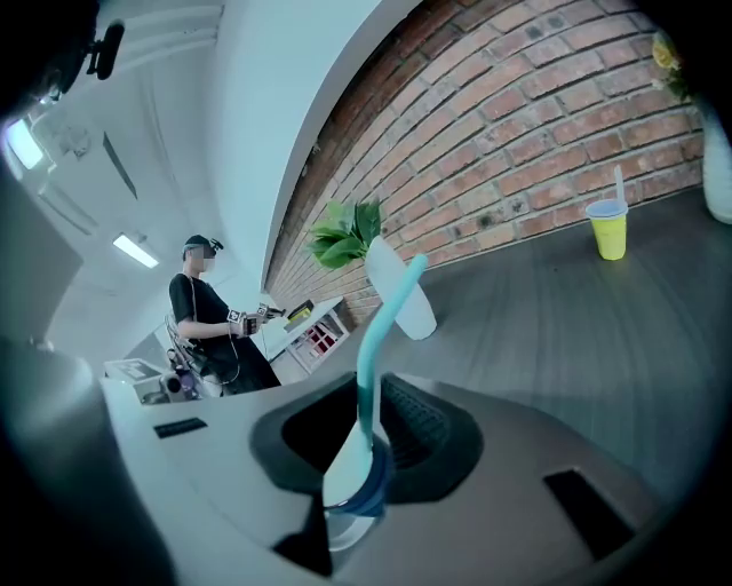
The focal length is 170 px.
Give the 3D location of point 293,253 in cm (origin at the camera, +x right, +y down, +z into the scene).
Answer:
(-61.6, -30.4, 139.7)

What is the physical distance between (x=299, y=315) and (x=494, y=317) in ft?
4.18

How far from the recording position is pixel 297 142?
1.667 ft

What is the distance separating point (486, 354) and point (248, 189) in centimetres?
150.2

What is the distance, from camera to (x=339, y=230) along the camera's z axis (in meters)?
0.28

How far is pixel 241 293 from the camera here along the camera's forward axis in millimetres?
3252

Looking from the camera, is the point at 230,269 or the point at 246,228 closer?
the point at 246,228

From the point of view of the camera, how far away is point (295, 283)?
1.81 metres

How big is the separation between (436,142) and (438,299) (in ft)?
1.41

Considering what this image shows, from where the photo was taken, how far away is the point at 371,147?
1.603 ft

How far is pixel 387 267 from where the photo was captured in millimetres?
280

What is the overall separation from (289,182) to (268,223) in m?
0.45

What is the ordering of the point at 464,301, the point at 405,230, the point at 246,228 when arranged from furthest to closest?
the point at 246,228
the point at 405,230
the point at 464,301

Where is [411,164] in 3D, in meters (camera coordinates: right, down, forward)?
(0.139, -0.380, 0.451)

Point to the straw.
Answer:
(382, 322)

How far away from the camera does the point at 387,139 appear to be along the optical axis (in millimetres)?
441

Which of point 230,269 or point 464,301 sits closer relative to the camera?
point 464,301

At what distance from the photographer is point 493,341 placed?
0.21 meters
